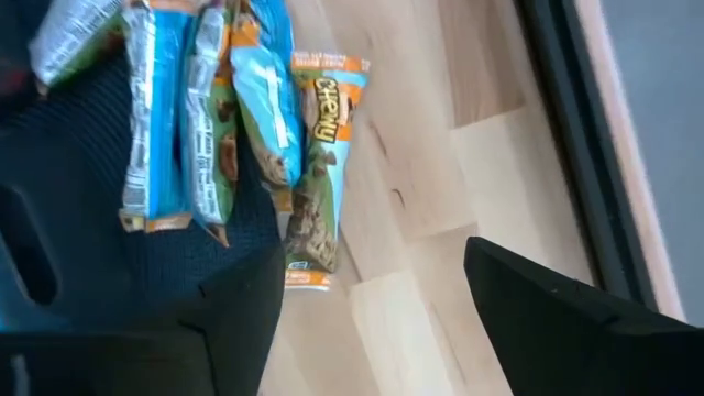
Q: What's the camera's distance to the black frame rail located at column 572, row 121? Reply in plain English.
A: Looks like 7.1 inches.
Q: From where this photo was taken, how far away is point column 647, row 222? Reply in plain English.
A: The camera is 7.5 inches from point column 647, row 222.
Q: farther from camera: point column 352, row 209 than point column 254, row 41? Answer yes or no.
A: Yes.
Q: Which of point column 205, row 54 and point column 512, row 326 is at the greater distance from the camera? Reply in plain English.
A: Point column 205, row 54 is more distant.
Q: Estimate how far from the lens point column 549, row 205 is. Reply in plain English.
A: I'd estimate 7.9 inches.
